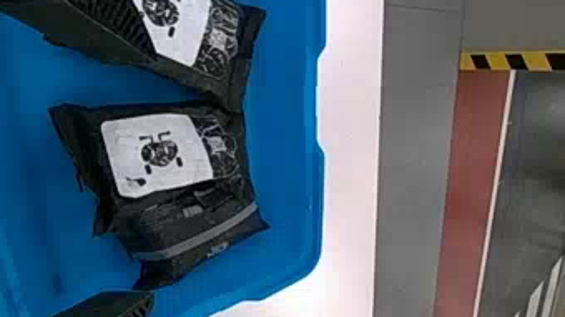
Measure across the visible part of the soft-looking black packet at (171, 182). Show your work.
Actual size: about 13.2 cm
Endpoints: (142, 104), (202, 261)
Size in the image = sqrt((202 - 142)^2 + (261 - 104)^2) = 168 px
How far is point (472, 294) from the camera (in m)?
3.201
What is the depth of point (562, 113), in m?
3.892
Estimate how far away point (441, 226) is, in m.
2.465
